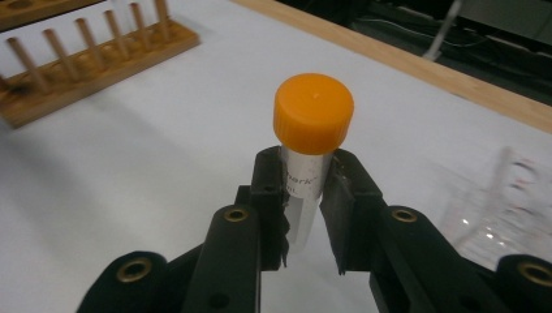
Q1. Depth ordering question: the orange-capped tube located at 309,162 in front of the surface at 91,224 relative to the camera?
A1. yes

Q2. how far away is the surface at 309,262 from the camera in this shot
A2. 21.5 cm

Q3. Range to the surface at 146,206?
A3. 23.7 cm

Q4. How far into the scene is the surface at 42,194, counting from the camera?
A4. 23.8 cm

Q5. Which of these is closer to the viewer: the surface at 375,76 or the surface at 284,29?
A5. the surface at 375,76

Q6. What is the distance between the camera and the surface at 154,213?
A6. 23.4 cm

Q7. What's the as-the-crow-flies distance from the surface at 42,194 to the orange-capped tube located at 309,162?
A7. 26.3 cm

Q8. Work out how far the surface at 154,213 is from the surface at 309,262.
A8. 13.2 cm

